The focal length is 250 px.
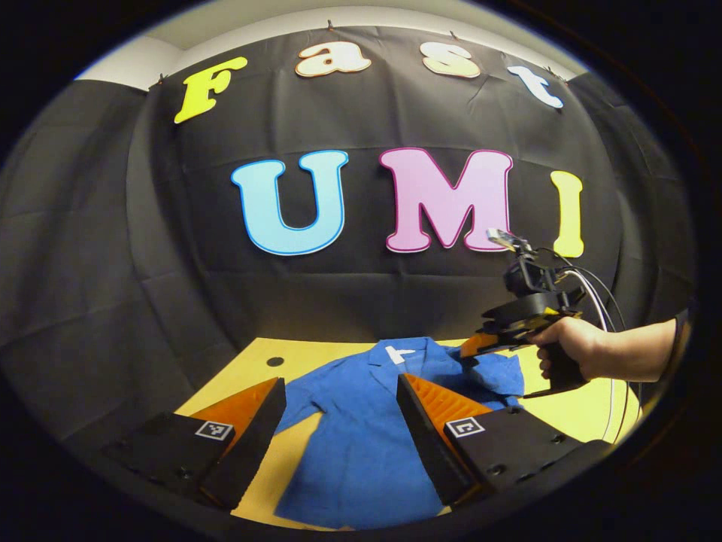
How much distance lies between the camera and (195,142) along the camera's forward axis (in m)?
0.51

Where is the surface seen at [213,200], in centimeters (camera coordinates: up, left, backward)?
(24.2, 42.8, -58.7)

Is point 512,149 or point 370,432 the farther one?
point 512,149

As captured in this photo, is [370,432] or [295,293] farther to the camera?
[295,293]

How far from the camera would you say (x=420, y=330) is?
71.2 centimetres

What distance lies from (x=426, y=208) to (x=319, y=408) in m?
0.58

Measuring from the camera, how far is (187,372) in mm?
666

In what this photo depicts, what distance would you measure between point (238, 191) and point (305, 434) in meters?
0.69

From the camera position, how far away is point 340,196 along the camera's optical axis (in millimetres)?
569

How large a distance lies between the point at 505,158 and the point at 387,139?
31.5 centimetres

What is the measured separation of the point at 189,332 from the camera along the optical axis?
27.83 inches

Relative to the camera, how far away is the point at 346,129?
49.9 cm

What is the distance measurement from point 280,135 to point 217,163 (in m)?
0.21

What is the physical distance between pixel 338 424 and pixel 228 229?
0.65 m

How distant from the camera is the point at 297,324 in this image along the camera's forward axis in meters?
0.75

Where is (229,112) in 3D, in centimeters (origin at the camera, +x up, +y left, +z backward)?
(53.2, 36.1, -47.3)

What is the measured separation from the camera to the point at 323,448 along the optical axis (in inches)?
12.13

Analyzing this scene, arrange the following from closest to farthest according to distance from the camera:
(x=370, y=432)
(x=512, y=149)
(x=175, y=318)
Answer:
1. (x=370, y=432)
2. (x=512, y=149)
3. (x=175, y=318)

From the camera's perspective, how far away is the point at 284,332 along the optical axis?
0.78 m

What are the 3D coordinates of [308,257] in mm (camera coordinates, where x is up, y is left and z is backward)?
(41, 142, -644)

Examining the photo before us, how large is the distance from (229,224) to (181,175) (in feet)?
0.90

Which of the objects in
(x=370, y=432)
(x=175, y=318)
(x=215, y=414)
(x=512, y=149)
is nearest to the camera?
(x=215, y=414)

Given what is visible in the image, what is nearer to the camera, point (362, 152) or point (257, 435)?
point (257, 435)
